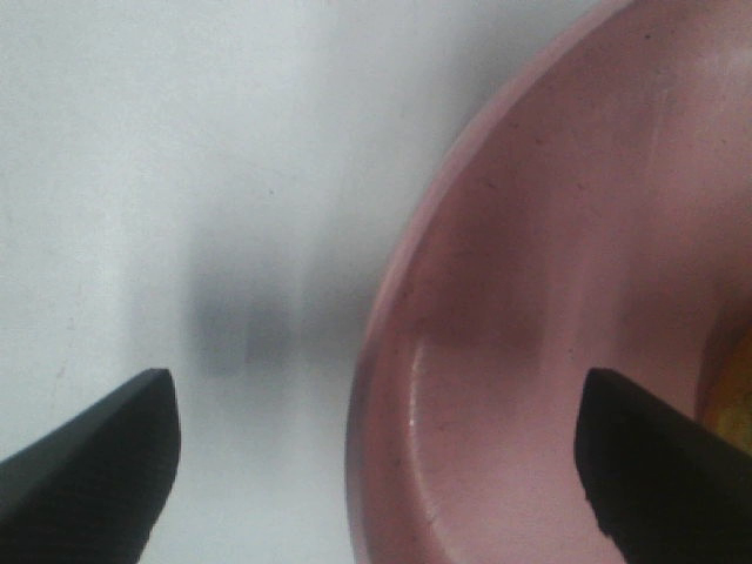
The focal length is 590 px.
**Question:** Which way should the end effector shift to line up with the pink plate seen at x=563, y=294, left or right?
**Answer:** right

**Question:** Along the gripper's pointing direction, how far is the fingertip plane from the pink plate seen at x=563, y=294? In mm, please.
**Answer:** 25

